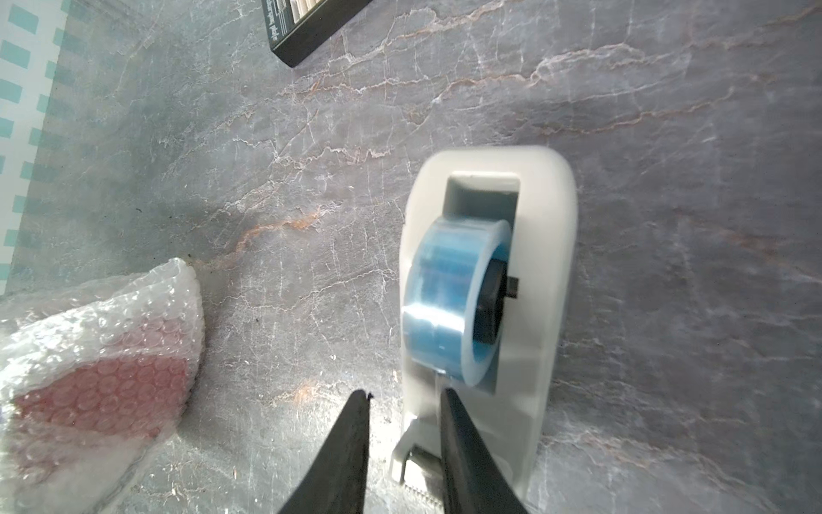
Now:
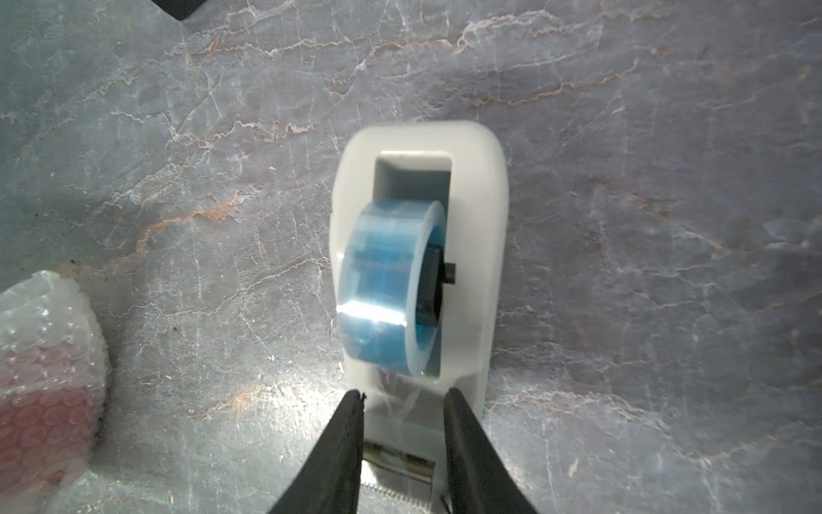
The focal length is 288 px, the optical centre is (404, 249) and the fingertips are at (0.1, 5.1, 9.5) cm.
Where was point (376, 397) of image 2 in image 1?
[428, 405]
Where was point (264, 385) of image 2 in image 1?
[324, 382]
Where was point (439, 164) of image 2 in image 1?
[507, 185]
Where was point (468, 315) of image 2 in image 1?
[529, 329]
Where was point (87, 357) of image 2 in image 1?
[191, 334]
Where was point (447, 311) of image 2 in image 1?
[507, 325]
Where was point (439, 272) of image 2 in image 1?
[501, 286]
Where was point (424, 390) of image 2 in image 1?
[477, 406]
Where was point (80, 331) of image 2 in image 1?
[190, 311]
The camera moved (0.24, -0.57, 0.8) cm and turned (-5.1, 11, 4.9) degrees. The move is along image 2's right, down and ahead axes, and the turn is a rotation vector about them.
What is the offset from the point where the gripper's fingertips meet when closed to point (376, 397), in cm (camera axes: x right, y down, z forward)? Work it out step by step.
Same point in image 1: (428, 405)
Lens distortion: small
With the camera's turn undone = (428, 405) rotated by (5.1, -11, -4.9) degrees = (384, 373)
Parallax in y = 373 − 397 = -24 px
Pixels from centre = 373 − 249 = 124 px
Depth = (focal length × move down − pixels from centre × move ahead) ÷ parallax = (288 × (-0.57) − 124 × 0.8) ÷ (-24) = (-164.16 − 99.2) ÷ (-24) = -263.36 ÷ (-24) = 11.0 cm
Right of the camera ≈ -1.0 cm
Down from the camera ≈ 5.3 cm
From the fingertips = (right, down, depth) − fingertips = (-1.0, 5.3, 11.0) − (0.1, 5.1, 9.5) = (-1.1, 0.2, 1.5) cm
Between the fingers? maybe
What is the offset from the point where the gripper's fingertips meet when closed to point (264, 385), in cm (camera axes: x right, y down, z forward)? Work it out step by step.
Same point in image 1: (324, 382)
Lens distortion: small
With the camera's turn undone = (324, 382) rotated by (5.1, -11, -4.9) degrees = (276, 369)
Parallax in y = 369 − 385 = -16 px
Pixels from centre = 369 − 249 = 120 px
Depth = (focal length × move down − pixels from centre × move ahead) ÷ parallax = (288 × (-0.57) − 120 × 0.8) ÷ (-16) = (-164.16 − 96) ÷ (-16) = -260.16 ÷ (-16) = 16.3 cm
Right of the camera ≈ -7.9 cm
Down from the camera ≈ 7.1 cm
From the fingertips = (right, down, depth) − fingertips = (-7.9, 7.1, 16.3) − (0.1, 5.1, 9.5) = (-8.0, 2.0, 6.8) cm
Between the fingers? no
